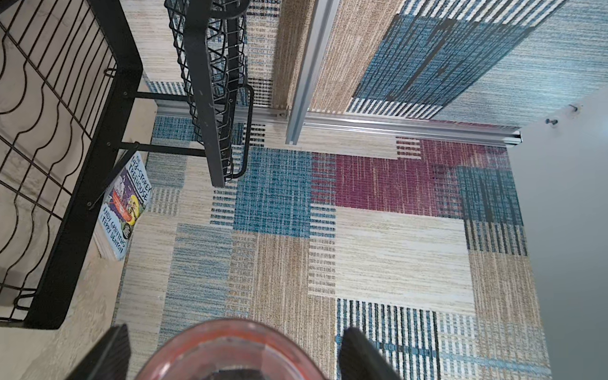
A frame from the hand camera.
<question>How much distance separates the camera from pixel (x=283, y=66)?</question>
<answer>About 68.8 cm</answer>
<question>Where along the depth axis is pixel (x=566, y=30), counting from the camera?</question>
<answer>About 58.1 cm</answer>
<question>Find the distance between pixel (x=560, y=8) and pixel (x=138, y=101).</question>
<answer>About 74.6 cm</answer>
<question>How much is the distance from pixel (x=348, y=25) to pixel (x=287, y=276)?</question>
<answer>About 52.8 cm</answer>
<question>distance camera pixel (x=287, y=276)</question>
<answer>About 78.5 cm</answer>
<question>What depth would a depth sensor at the camera report for pixel (x=560, y=8)?</question>
<answer>About 53.9 cm</answer>
